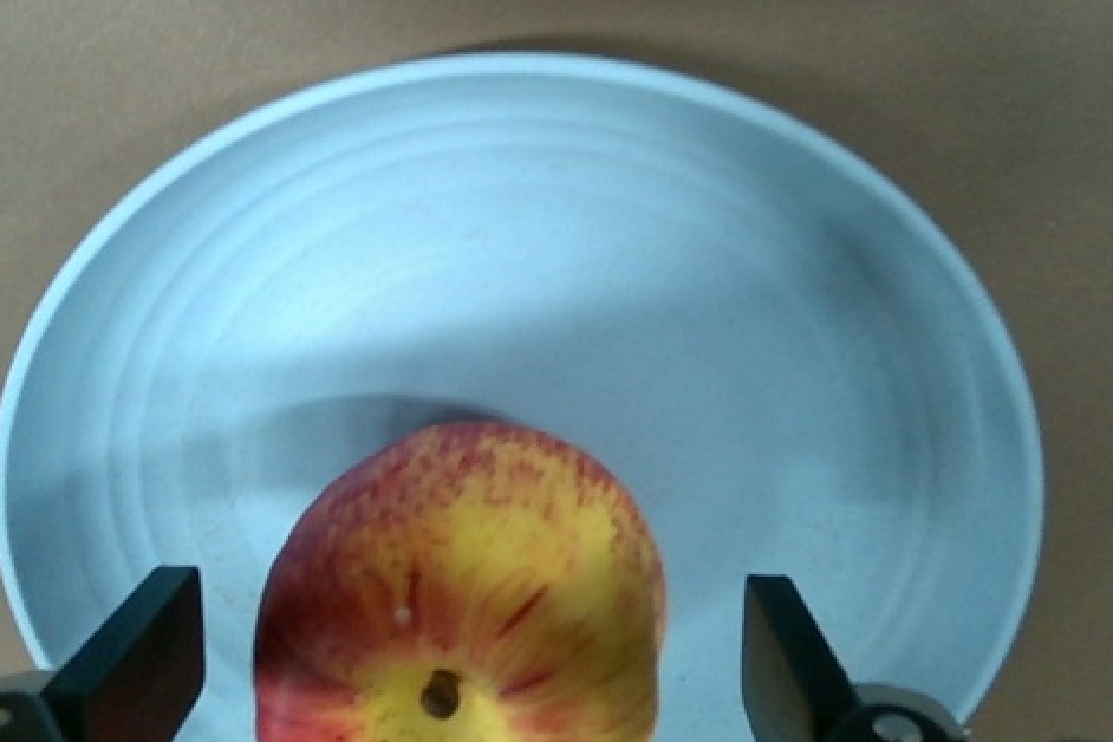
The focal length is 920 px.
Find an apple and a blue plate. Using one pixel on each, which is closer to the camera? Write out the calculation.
Apple: pixel (464, 608), depth: about 13.6 cm
Blue plate: pixel (606, 254), depth: about 17.5 cm
Comparison: 13.6 < 17.5
Closer: apple
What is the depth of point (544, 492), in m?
0.149
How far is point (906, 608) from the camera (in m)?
0.194
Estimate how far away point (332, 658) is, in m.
0.138
